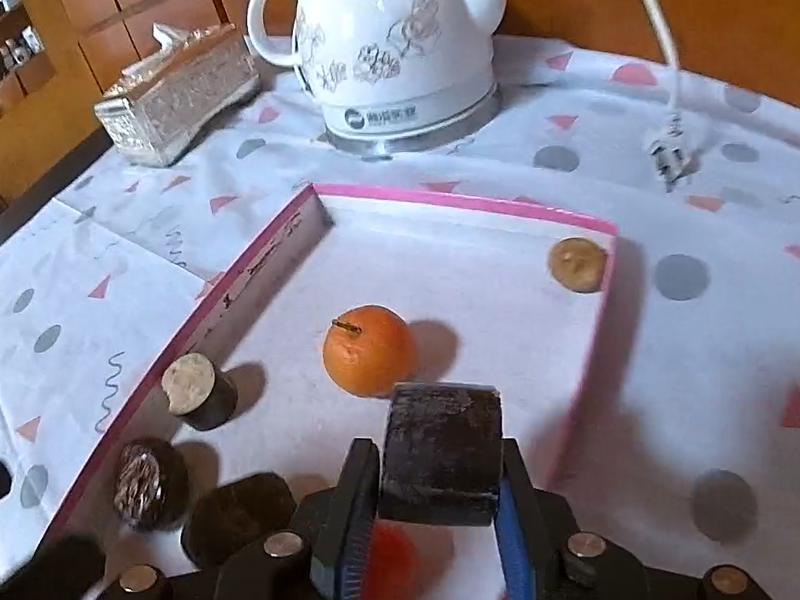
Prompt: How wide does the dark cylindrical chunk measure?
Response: about 2.7 centimetres

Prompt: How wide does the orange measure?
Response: about 4.0 centimetres

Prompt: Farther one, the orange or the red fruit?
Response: the orange

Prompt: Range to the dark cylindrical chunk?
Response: about 10.6 centimetres

